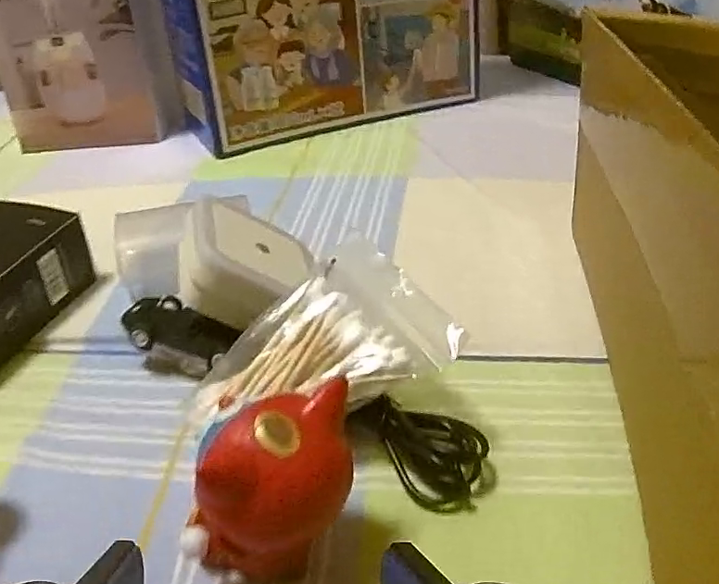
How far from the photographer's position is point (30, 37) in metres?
0.467

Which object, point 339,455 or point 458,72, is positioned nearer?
point 339,455

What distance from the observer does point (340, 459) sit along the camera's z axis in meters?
0.181

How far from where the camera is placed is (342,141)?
19.27 inches

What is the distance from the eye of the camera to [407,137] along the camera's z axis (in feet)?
1.612

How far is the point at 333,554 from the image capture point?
214mm

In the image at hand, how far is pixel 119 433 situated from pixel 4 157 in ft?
1.241

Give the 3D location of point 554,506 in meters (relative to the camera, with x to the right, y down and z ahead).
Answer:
(0.069, 0.072, 0.227)

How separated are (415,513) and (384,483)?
17 mm

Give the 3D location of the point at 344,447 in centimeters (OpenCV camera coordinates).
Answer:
(-0.4, 4.2, 18.5)

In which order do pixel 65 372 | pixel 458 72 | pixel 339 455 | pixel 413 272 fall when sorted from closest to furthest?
1. pixel 339 455
2. pixel 65 372
3. pixel 413 272
4. pixel 458 72

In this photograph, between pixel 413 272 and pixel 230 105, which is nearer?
pixel 413 272

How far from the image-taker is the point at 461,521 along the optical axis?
224 mm

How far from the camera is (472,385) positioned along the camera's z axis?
280 mm

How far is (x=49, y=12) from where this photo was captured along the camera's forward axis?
17.85 inches

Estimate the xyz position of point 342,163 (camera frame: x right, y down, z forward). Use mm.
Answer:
(-10, -86, 460)

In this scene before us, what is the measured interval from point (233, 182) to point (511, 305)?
211mm

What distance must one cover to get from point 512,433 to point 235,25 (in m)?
0.321

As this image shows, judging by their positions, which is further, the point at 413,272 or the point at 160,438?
the point at 413,272

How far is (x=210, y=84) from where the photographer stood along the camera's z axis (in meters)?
0.446

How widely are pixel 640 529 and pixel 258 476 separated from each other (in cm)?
13.6

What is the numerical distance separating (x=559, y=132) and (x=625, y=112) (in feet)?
0.861

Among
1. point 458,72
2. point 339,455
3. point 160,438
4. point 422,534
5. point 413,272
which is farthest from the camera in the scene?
point 458,72
